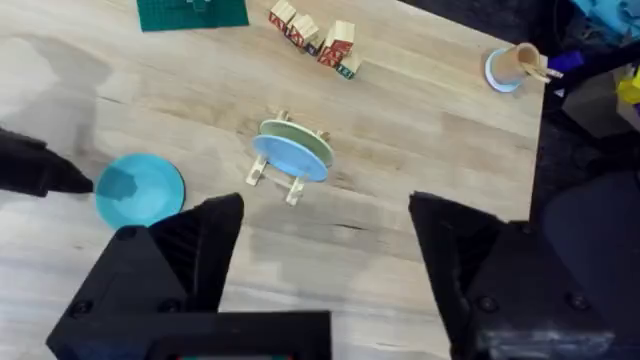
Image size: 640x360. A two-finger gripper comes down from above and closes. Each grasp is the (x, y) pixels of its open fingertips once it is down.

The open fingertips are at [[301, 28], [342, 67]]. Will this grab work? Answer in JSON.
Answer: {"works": false, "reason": "slips"}

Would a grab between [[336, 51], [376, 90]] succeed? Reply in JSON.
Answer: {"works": false, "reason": "finger_hits_object"}

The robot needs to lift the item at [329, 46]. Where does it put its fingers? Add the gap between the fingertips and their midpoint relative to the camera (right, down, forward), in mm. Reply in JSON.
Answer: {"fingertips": [[322, 38], [353, 48]], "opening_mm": 51, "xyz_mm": [21, -201, 561]}

